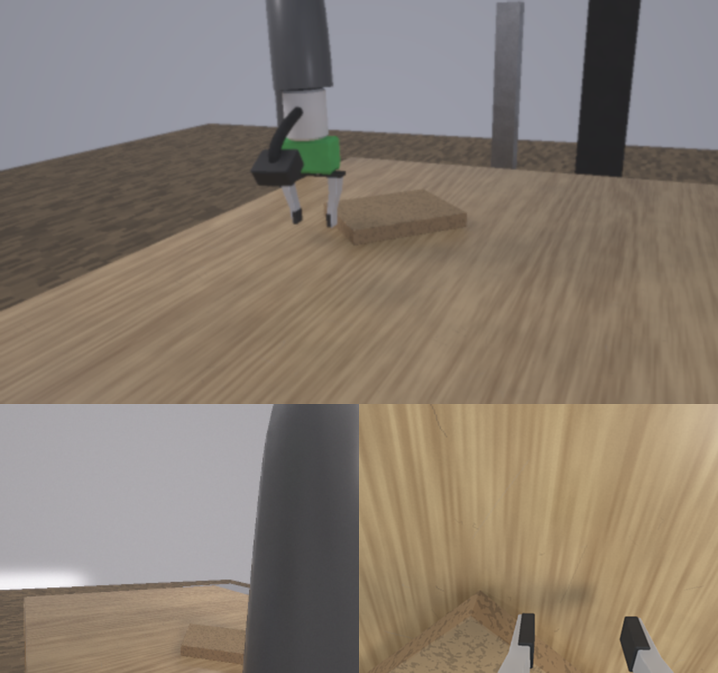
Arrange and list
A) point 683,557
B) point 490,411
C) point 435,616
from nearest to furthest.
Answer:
point 490,411 → point 683,557 → point 435,616

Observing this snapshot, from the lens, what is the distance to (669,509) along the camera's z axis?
125 mm

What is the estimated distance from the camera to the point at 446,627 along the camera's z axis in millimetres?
151

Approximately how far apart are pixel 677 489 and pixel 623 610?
0.079m

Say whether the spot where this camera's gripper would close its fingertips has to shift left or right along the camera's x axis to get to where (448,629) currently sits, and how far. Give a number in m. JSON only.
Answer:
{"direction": "left", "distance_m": 0.071}

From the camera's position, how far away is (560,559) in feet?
0.469

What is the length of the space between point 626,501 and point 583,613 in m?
0.077

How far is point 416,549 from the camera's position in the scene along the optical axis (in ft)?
0.473

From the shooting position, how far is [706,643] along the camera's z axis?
0.170m

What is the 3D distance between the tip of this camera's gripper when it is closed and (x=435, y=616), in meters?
0.096

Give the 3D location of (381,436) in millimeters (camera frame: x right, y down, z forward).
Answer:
(-70, -46, 115)

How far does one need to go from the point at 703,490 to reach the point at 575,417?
2.71 inches

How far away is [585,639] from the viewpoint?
0.570 feet

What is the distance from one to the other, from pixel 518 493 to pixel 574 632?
102 mm

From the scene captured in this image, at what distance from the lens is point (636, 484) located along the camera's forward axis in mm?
120

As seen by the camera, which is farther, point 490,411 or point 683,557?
point 683,557

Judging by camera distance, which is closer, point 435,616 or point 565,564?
point 565,564

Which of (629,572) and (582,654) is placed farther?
(582,654)

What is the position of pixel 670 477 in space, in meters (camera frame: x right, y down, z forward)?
(0.061, -0.028, 0.118)

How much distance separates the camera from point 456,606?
164 mm

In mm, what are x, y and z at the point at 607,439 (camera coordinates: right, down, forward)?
(30, -43, 111)

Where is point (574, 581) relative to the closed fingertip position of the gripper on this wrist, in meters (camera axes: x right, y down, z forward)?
(0.001, -0.020, 0.018)

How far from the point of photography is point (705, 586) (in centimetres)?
14.7

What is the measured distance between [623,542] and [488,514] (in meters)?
0.072

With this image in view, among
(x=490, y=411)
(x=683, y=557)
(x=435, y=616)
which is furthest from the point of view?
(x=435, y=616)

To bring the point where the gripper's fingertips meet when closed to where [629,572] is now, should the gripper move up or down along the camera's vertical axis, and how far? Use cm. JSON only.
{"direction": "up", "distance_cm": 2.6}

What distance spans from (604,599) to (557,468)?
85 millimetres
